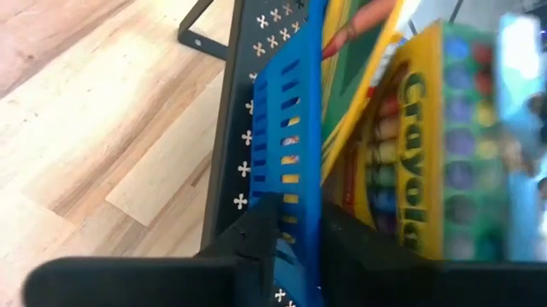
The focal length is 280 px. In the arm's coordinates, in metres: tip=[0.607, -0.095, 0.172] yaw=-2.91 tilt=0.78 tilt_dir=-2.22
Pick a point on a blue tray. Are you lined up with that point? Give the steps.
Blue tray: at (291, 146)
Going straight down, the gripper lands at: (297, 202)
Offset right in the picture ~ -0.007 m
Offset up in the picture ~ 0.021 m
Picture right, in the arm's axes = (cos(yaw), sin(yaw)) = (cos(-2.91), sin(-2.91)) = (-0.973, -0.230)
Picture up, in the arm's axes = (-sin(yaw), cos(yaw)) = (0.230, -0.973)
Move = offset right * picture right + offset up * picture up = -0.007 * (-0.973, -0.230) + 0.021 * (0.230, -0.973) = (0.012, -0.019) m
Goal = tip + move = (0.607, -0.095) + (0.012, -0.019) = (0.619, -0.114) m
Length of the move = sqrt(0.012**2 + (-0.019)**2) = 0.022 m
Lined up (within 0.02 m)? 0.022 >= 0.02, so no
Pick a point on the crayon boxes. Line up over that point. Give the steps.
Crayon boxes: at (420, 146)
Going straight down, the gripper lands at: (297, 202)
Offset right in the picture ~ 0.001 m
Offset up in the picture ~ 0.017 m
Picture right, in the arm's axes = (cos(yaw), sin(yaw)) = (cos(-2.91), sin(-2.91)) = (-0.973, -0.230)
Picture up, in the arm's axes = (-sin(yaw), cos(yaw)) = (0.230, -0.973)
Move = offset right * picture right + offset up * picture up = 0.001 * (-0.973, -0.230) + 0.017 * (0.230, -0.973) = (0.003, -0.017) m
Goal = tip + move = (0.607, -0.095) + (0.003, -0.017) = (0.610, -0.112) m
Length of the move = sqrt(0.003**2 + (-0.017)**2) = 0.017 m
Lined up before the move (within 0.02 m)? 0.017 < 0.02, so yes
